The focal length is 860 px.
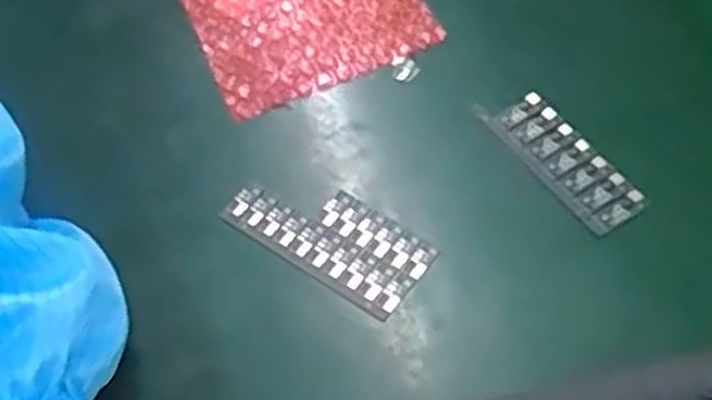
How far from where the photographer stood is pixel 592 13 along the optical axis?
53.5 cm

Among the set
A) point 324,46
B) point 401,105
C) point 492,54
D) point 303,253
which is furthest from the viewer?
point 401,105

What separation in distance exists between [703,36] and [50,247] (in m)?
0.363

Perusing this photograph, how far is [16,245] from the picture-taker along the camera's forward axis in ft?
1.085

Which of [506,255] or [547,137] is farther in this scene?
[506,255]

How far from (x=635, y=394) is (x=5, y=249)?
24.3 centimetres

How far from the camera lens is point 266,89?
1.473 ft

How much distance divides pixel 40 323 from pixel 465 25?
401 mm

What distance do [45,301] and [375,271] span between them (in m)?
0.140

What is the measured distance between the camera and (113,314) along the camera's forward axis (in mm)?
349

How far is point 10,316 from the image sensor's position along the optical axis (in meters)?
0.314

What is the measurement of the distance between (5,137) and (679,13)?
36.6cm

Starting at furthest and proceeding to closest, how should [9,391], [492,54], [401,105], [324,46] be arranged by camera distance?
[401,105] → [492,54] → [324,46] → [9,391]

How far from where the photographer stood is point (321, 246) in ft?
1.290

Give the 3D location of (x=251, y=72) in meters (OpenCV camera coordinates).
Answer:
(-0.055, -0.067, 0.460)

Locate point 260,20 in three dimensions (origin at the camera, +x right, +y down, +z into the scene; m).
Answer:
(-0.053, -0.099, 0.482)

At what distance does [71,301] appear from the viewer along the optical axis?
1.057 feet

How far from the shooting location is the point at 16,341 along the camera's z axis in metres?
0.314

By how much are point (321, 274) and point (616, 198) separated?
136 millimetres

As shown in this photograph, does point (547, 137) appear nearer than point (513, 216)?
Yes

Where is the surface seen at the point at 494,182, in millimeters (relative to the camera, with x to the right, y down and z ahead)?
(98, -12, 618)

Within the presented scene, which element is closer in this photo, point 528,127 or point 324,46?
point 528,127

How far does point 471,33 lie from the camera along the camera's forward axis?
0.613 m
